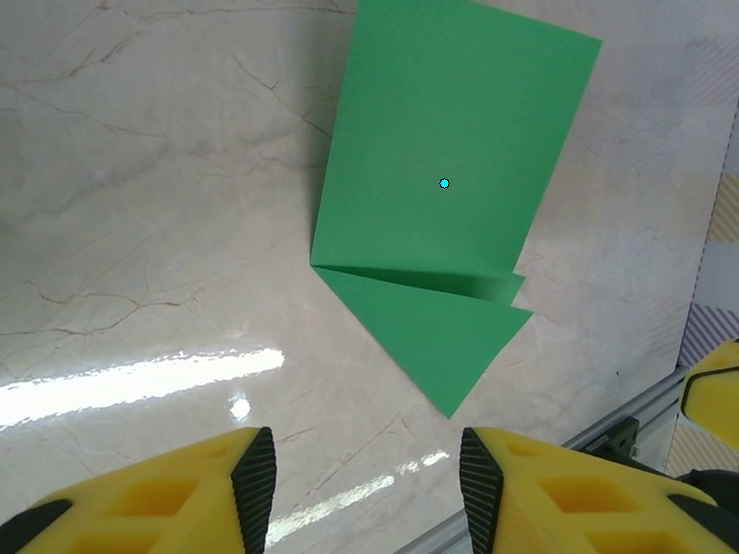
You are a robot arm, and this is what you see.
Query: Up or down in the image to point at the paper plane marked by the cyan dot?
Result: up
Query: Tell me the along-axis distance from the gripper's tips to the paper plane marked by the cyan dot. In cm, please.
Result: 10.1
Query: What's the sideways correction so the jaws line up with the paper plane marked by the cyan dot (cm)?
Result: 3.0 right
